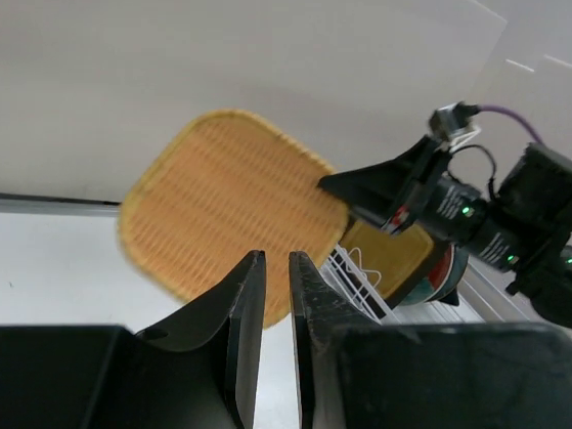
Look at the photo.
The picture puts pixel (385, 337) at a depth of 0.03 m.
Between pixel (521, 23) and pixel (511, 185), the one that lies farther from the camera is pixel (521, 23).
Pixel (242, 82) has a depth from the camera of 0.70 m.
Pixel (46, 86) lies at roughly 0.58 m from the camera.
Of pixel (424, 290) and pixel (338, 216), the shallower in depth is pixel (338, 216).
